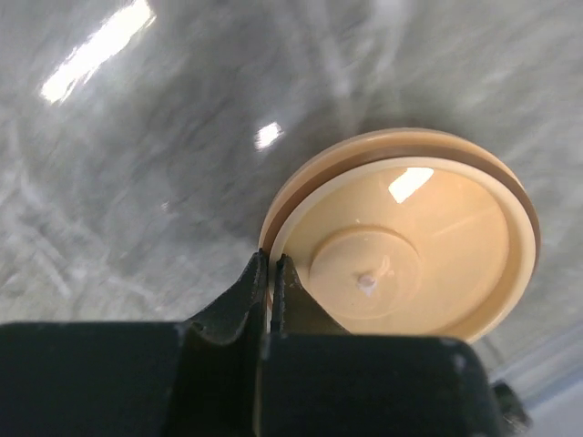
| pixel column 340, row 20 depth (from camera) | 0.128 m |
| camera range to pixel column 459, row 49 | 0.143 m |
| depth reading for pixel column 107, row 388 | 0.030 m |
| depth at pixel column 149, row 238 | 0.153 m |
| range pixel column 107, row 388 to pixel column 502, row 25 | 0.177 m |
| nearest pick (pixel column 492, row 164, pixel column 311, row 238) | pixel column 492, row 164 |
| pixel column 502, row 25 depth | 0.142 m |
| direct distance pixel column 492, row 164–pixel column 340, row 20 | 0.074 m |
